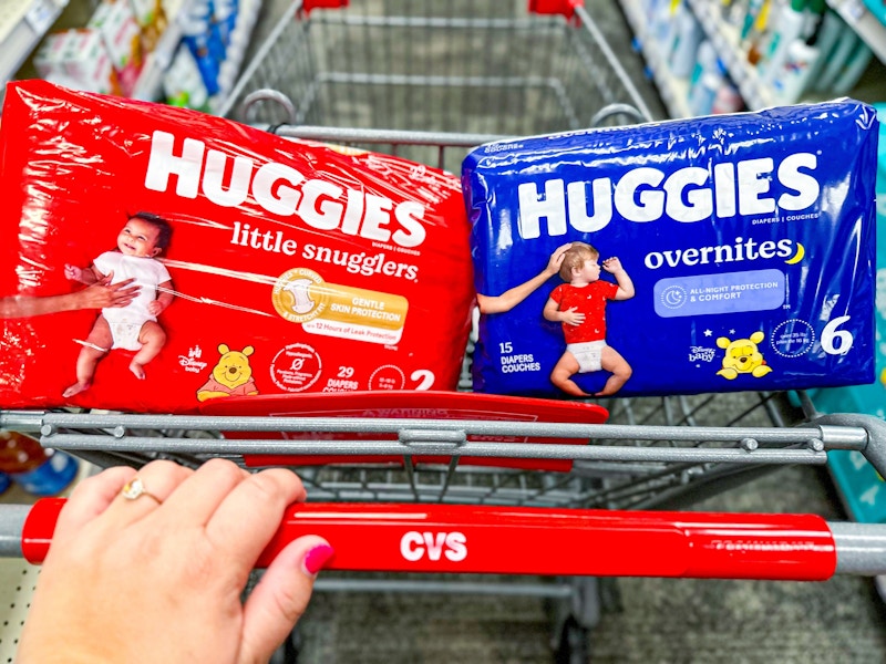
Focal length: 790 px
Depth to the blue diaper package at x=678, y=256, please. (Unit: inches)
Answer:
18.9 in.
Work out how long the blue diaper package at x=678, y=256 is. (Unit: inches)
Answer:
9.6 in.
From end to end, how long is the red cart handle at x=537, y=542? (Unit: inches)
Answer:
14.3 in.
